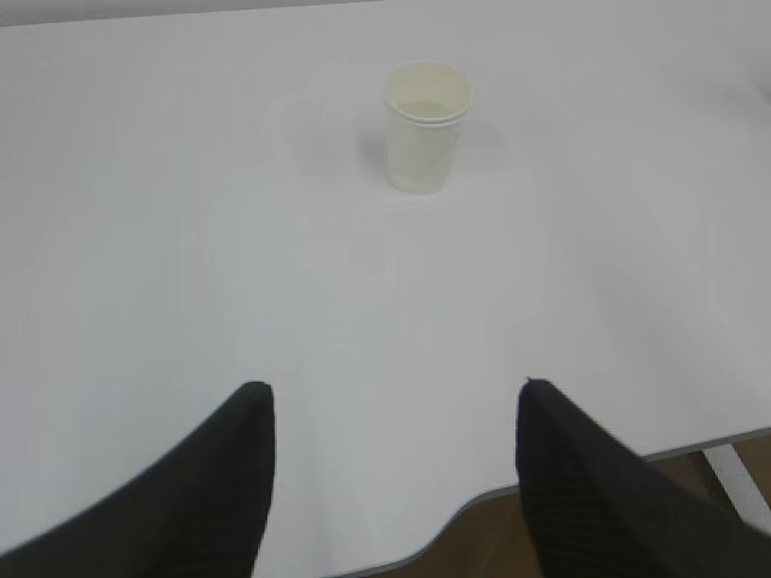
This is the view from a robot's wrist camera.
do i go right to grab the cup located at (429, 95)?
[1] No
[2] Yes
2
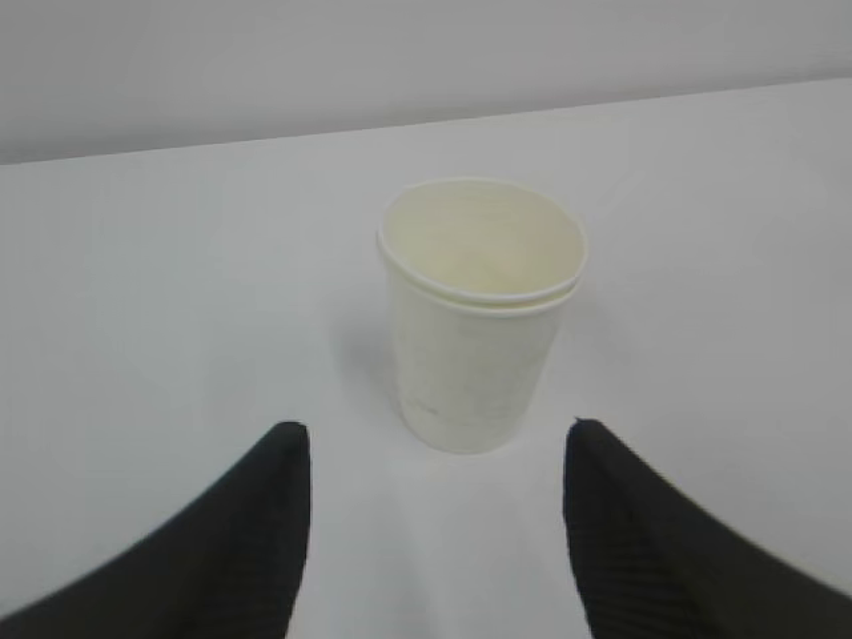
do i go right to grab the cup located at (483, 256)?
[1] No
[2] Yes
2
